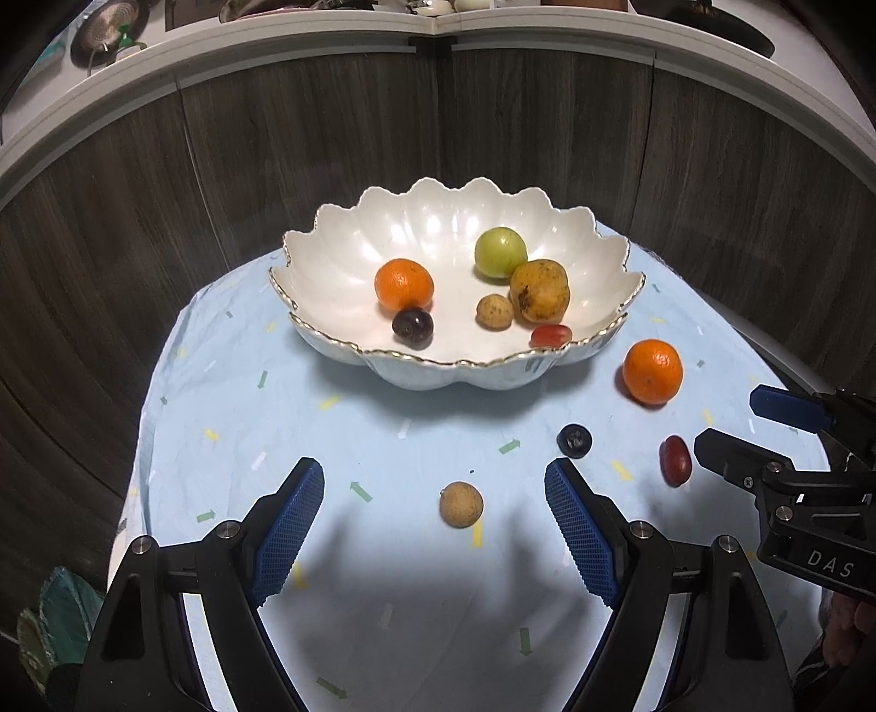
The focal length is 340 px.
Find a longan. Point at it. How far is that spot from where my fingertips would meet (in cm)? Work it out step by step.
Where the fingertips would meet: pixel (433, 459), depth ≈ 13.1 cm
Longan: pixel (461, 503), depth ≈ 15.2 cm
Ahead = object depth − fingertip depth = 15.2 − 13.1 = 2.1 cm
Right of the fingertips ≈ 1.4 cm
Down from the fingertips ≈ 2.8 cm
Distance = √(ahead² + right² + down²) = √(2.1² + 1.4² + 2.8²) = 3.8 cm
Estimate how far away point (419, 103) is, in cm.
45.8
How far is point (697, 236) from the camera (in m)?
0.336
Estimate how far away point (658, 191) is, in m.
0.342
